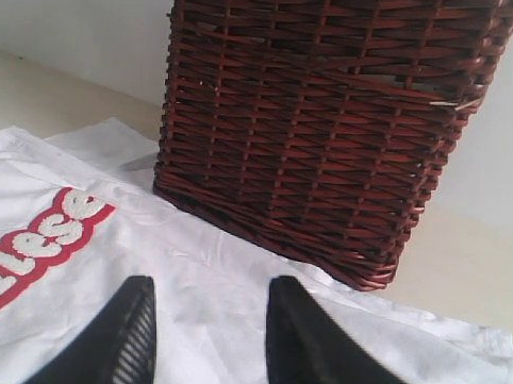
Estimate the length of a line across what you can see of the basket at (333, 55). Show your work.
Real size: about 26.5 cm
Opposite edges: (175, 5), (461, 129)
Size in pixels = sqrt((461 - 175)^2 + (129 - 5)^2) = 312 px
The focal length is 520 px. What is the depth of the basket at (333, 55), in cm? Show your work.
Distance = focal length * real size / size in pixels = 520 * 26.5 / 312 = 44.2 cm
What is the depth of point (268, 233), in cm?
53.2
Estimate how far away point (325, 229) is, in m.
0.504
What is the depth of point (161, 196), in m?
0.579
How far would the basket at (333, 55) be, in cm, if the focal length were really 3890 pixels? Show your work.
Distance = focal length * real size / size in pixels = 3890 * 26.5 / 312 = 330.4 cm
